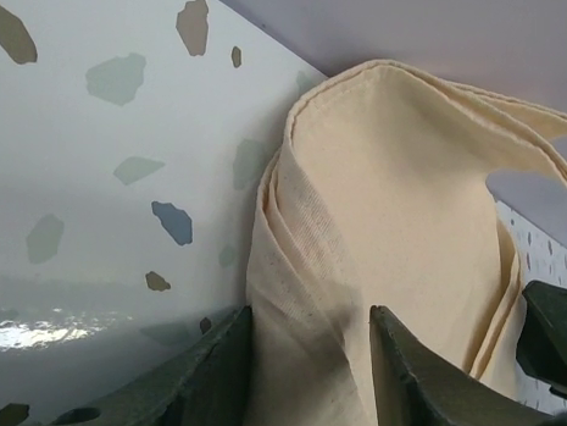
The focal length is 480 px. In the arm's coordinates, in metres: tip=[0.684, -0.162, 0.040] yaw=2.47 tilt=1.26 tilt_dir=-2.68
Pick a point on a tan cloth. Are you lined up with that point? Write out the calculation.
Tan cloth: pixel (377, 208)
Going straight down, the gripper lands at: (312, 314)
Offset right in the image ≈ 0.063 m
Offset up in the image ≈ 0.050 m
Image right, in the arm's axes = (cos(yaw), sin(yaw)) = (cos(2.47), sin(2.47)) = (-0.783, 0.622)
Image up, in the arm's axes = (-sin(yaw), cos(yaw)) = (-0.622, -0.783)
Move = offset right · image right + offset up · image up = 0.063 · (-0.783, 0.622) + 0.050 · (-0.622, -0.783) = (-0.080, 0.000) m
Goal = tip + move = (0.684, -0.162) + (-0.080, 0.000) = (0.604, -0.162) m
Distance to move = √((-0.080)² + 0.000²) = 0.080 m
Lined up (within 0.02 m)? 0.080 ≥ 0.02, so no
